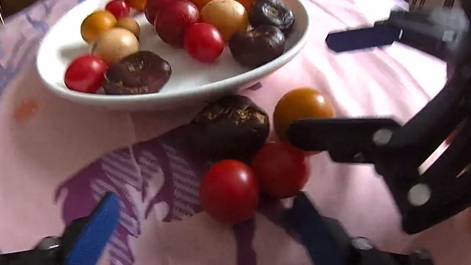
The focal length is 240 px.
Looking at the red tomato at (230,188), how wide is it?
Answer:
about 2.8 centimetres
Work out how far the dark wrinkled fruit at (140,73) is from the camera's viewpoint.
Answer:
about 14.3 centimetres
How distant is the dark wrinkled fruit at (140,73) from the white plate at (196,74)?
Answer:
about 4.5 centimetres
